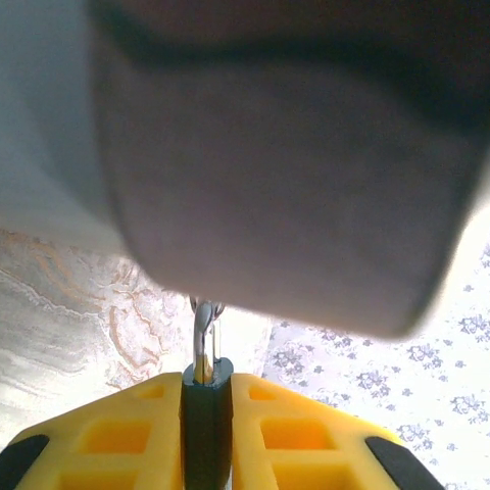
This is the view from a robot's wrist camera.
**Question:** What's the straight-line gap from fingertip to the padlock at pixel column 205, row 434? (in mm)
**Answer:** 16 millimeters

